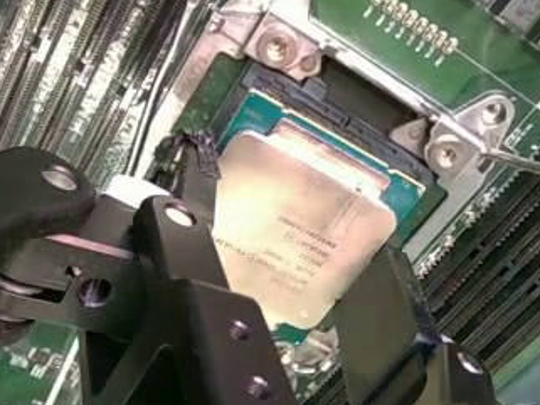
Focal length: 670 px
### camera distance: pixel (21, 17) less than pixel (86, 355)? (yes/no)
no

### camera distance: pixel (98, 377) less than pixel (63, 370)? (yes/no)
yes

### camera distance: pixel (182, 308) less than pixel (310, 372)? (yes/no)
yes

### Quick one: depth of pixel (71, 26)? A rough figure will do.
around 0.15 m

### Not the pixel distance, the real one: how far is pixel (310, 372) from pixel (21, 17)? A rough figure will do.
around 0.12 m

